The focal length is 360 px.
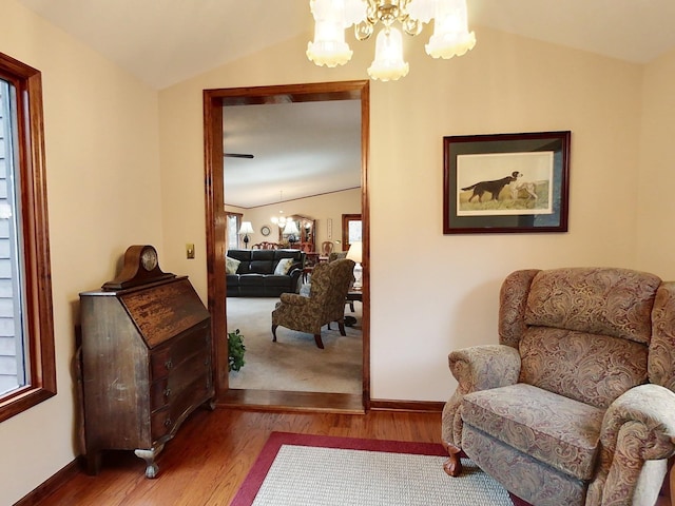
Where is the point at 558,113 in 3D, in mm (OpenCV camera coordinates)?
(1414, -894, 2303)

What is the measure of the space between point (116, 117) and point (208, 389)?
5.94 ft

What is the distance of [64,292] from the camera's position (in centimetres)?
183

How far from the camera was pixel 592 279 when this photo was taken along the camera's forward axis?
1.87m

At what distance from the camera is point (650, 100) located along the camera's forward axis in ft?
7.14

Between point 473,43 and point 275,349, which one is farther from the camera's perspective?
point 275,349

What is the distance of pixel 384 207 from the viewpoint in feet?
8.05

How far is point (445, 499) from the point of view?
65.6 inches

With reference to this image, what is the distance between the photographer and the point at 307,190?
34.3 ft

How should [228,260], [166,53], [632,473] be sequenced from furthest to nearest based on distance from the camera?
[228,260], [166,53], [632,473]

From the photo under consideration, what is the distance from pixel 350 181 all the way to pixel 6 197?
8706 millimetres

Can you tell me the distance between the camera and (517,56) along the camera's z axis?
7.62 ft

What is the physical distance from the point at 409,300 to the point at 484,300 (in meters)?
0.50

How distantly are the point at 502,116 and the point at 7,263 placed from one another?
9.28ft

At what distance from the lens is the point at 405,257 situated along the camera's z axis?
2459 millimetres

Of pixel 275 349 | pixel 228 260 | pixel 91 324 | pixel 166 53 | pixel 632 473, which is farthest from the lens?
pixel 228 260

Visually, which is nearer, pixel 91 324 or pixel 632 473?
pixel 632 473

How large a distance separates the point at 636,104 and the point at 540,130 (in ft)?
1.88

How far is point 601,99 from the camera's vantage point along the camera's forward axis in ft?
7.41

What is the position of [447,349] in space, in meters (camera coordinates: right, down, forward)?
(0.75, 0.66, 2.46)

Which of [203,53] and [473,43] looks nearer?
[473,43]

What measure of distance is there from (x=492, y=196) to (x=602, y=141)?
0.74 meters

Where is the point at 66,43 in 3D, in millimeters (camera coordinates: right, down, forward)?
(-1375, -1064, 1829)
